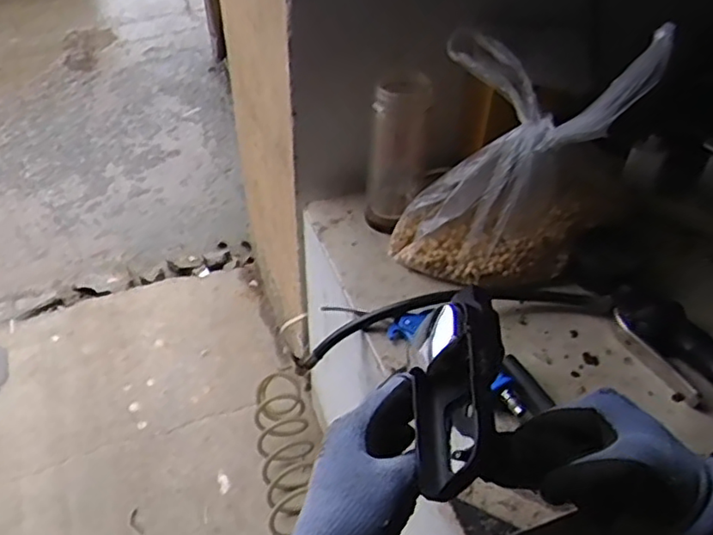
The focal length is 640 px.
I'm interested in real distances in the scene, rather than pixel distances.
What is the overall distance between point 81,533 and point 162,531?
0.117m

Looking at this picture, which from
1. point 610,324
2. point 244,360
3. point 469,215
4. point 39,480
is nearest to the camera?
point 610,324

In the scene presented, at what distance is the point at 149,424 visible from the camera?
1046 mm

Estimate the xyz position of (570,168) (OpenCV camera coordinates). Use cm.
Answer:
(21.6, -10.0, 64.1)

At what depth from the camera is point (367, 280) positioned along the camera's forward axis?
2.260 feet

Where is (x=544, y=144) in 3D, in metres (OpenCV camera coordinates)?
(0.173, -0.113, 0.586)

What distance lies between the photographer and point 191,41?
1966mm

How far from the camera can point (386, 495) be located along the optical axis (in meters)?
0.365

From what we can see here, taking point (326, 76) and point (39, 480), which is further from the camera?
point (39, 480)

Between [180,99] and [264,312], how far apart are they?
845 mm

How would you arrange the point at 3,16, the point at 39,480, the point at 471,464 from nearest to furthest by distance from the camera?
the point at 471,464 → the point at 39,480 → the point at 3,16

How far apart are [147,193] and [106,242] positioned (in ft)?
0.577

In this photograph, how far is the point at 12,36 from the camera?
1937 mm

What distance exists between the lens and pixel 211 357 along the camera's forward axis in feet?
3.763

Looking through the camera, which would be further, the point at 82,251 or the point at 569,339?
the point at 82,251

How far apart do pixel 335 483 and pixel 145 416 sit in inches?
30.79

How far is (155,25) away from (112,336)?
3.885 feet

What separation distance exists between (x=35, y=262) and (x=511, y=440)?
3.979ft

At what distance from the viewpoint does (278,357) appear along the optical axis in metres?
1.105

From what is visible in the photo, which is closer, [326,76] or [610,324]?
[610,324]

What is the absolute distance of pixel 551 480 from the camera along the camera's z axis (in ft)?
1.311

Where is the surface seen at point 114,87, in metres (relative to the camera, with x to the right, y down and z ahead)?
(-0.688, -0.512, 1.812)

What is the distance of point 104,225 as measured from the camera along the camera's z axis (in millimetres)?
1405
